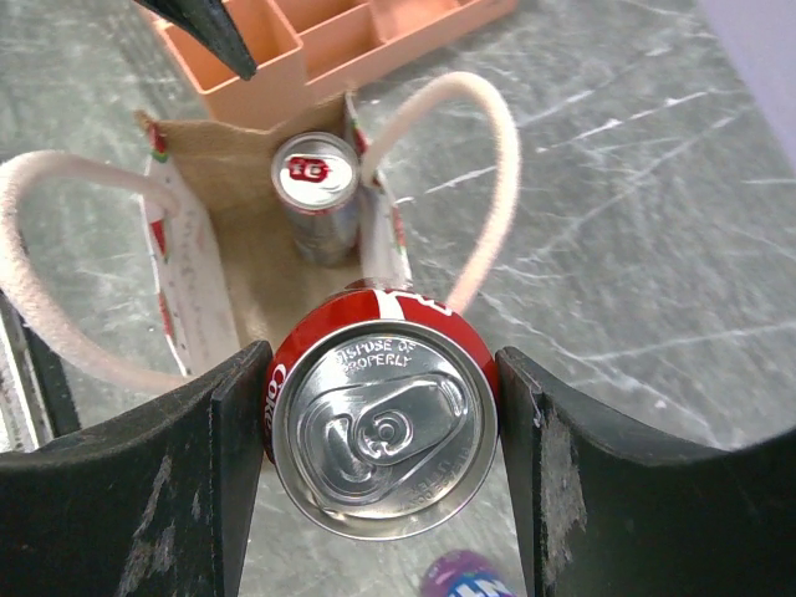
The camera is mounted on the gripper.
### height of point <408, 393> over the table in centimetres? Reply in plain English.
It's 30 centimeters up.

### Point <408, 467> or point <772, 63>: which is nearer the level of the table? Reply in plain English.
Point <772, 63> is lower.

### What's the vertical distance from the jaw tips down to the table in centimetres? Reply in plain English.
The tips are 27 centimeters up.

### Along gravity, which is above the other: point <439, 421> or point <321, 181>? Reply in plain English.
Point <439, 421> is higher.

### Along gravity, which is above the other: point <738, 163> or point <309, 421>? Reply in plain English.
Point <309, 421> is higher.

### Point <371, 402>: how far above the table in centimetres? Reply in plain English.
It's 30 centimeters up.

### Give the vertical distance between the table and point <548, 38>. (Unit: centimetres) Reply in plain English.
It's 0 centimeters up.

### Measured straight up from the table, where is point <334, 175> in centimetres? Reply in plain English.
It's 13 centimeters up.

